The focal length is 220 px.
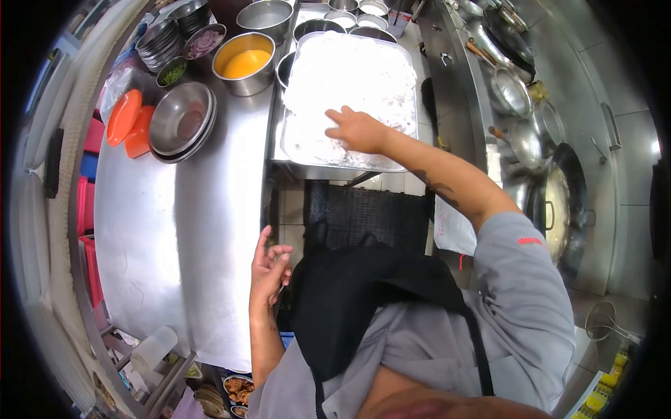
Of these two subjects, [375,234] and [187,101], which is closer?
[187,101]

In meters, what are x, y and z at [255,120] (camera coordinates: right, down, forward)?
(-0.229, -0.260, 0.528)

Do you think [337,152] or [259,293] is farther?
[337,152]

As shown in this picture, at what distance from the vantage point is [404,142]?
37.7 centimetres

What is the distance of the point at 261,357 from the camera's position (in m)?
0.34

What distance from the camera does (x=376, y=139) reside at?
1.342 feet

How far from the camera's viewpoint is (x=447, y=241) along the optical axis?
1.03m

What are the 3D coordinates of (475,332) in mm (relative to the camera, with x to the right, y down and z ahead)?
(149, 130, 170)

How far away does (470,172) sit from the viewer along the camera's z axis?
0.957 feet

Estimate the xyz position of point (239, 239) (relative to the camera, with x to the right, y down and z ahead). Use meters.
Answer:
(-0.255, 0.068, 0.515)

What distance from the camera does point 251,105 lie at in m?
0.53

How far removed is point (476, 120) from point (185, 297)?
50.84 inches

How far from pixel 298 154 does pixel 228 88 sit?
1.016ft

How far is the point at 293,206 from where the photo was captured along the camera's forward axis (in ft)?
4.49

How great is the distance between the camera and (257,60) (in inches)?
18.57

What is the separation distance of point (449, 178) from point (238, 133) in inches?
20.77

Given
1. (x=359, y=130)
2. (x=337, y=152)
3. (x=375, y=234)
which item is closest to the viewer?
(x=359, y=130)

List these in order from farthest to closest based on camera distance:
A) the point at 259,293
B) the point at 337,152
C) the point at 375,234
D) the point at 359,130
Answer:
the point at 375,234 → the point at 337,152 → the point at 359,130 → the point at 259,293

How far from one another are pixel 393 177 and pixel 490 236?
1.29 meters

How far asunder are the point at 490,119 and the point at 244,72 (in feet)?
3.27

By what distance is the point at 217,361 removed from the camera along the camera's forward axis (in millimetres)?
509

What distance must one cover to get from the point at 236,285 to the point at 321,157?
0.41 m
